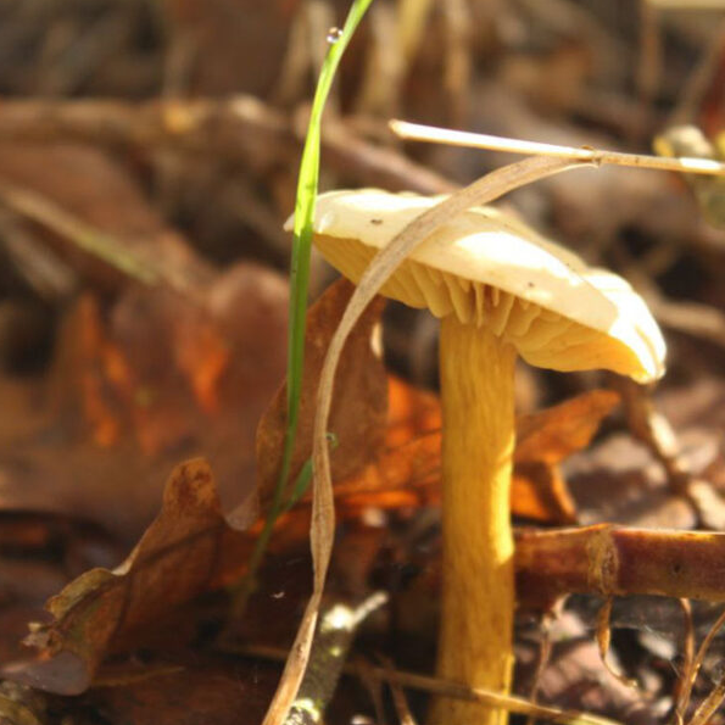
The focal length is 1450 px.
**How far back from the lens is the curled dry leaf at pixel column 362, row 467?
A: 0.113 m
B: 0.176 m**
B

**i need the depth for the dry stick at pixel column 144, row 132
A: 0.111 m
B: 0.235 m**
B

**How far does the camera sit from the spot at pixel column 76, row 204?
A: 0.134 m
B: 0.253 m**
B

**Which lies at the greater depth: the mushroom or the mushroom cap?
A: the mushroom
B: the mushroom cap**
A

**How far is the mushroom stem from me, looking through this camera?
A: 0.339 m
B: 0.237 m
C: 0.483 m
D: 0.166 m**
D

**how far between the mushroom stem at pixel column 475, row 520 and the mushroom at pixel column 478, row 389
A: 0.015 m
B: 0.033 m**
A

**camera to the spot at pixel column 128, row 667 distance pls
A: 0.166 m
B: 0.326 m**
A

**The curled dry leaf at pixel column 362, row 467 and the mushroom cap at pixel column 496, row 280: distance?
A: 0.020 m
B: 0.040 m**
B

